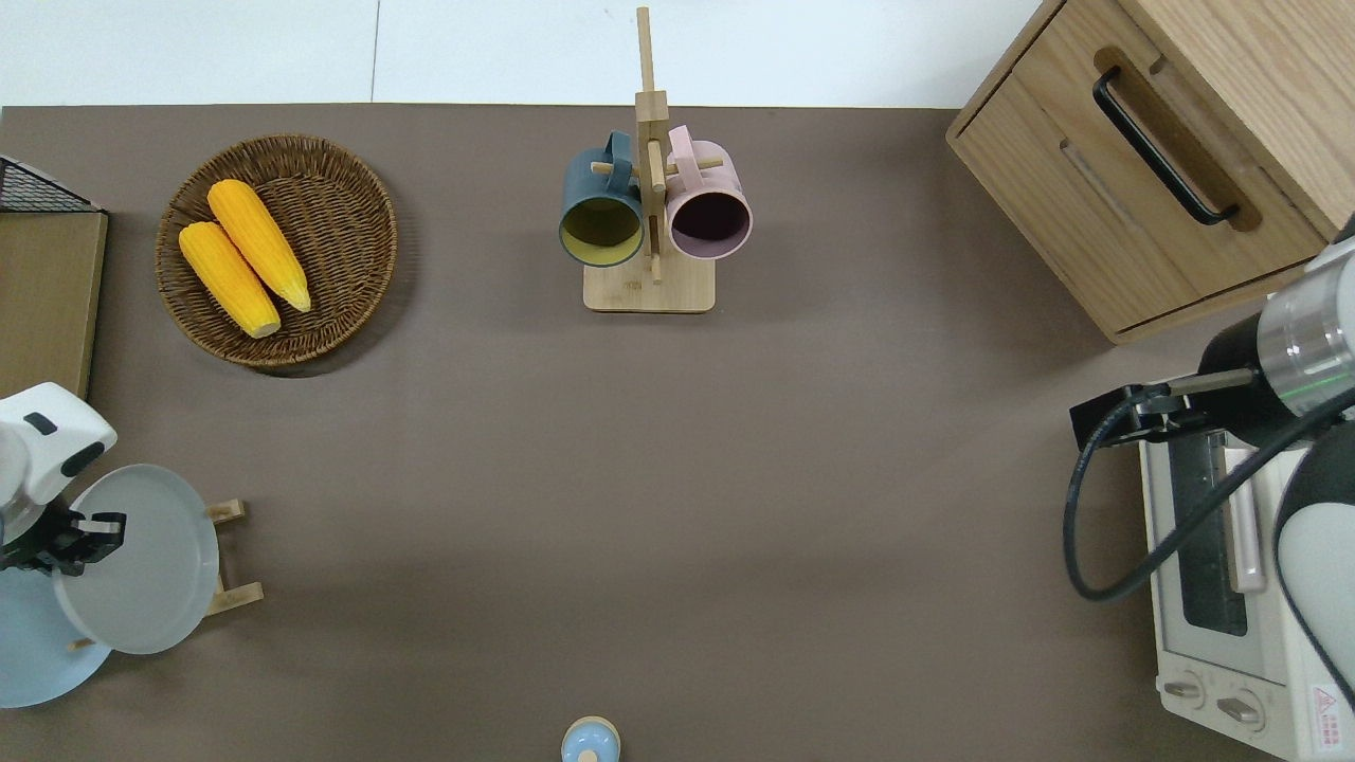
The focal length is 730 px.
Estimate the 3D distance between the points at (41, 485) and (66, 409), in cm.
6.1
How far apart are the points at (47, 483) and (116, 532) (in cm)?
11.8
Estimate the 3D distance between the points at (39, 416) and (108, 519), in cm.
12.6
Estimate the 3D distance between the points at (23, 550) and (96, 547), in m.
0.076
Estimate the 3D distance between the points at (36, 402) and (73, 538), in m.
0.124
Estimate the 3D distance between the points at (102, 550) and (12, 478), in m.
0.166
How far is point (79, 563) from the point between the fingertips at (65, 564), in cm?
3.2
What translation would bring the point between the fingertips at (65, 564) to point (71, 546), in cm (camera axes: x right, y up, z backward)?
3.4, 2.4, 3.5
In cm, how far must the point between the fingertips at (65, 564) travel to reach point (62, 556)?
7.3
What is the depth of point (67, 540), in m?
0.586
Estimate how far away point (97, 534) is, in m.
0.603
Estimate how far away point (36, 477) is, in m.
0.500
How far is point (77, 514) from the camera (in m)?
0.587
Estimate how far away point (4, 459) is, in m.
0.470
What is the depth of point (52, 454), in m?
0.512
